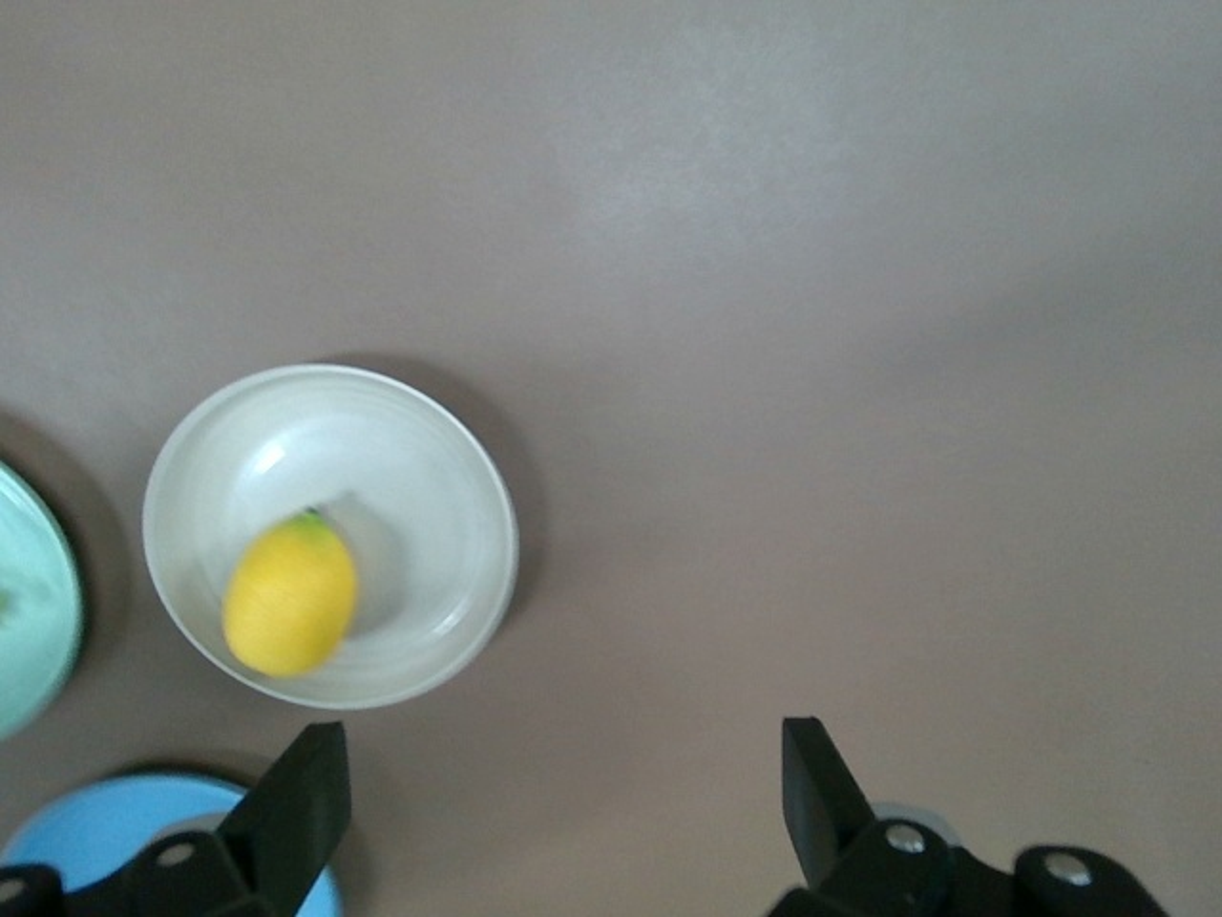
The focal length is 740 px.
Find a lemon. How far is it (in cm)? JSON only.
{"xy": [291, 597], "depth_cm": 35.4}
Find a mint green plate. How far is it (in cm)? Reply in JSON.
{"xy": [41, 583], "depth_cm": 40.6}
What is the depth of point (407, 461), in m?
0.414
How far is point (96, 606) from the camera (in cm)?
42.7
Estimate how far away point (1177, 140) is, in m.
0.406
